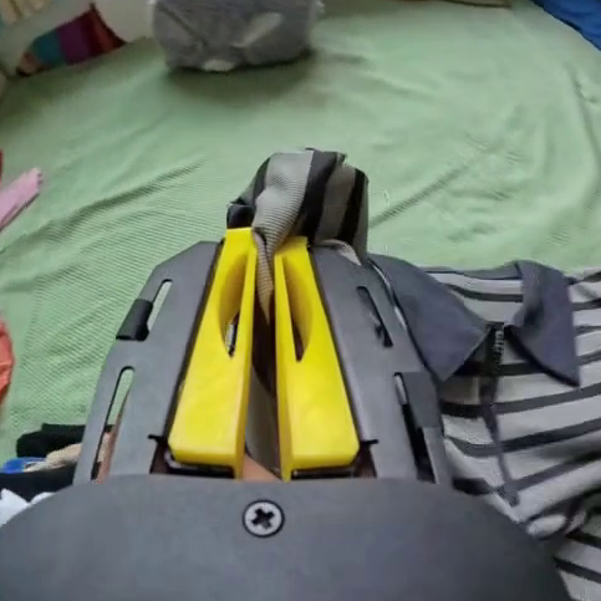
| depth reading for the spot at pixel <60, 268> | 525 mm |
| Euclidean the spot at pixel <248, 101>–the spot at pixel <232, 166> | 207 mm |
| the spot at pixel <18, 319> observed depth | 490 mm |
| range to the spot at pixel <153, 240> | 529 mm |
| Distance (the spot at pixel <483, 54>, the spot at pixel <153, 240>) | 881 mm |
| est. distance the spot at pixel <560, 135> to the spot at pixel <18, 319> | 1067 mm |
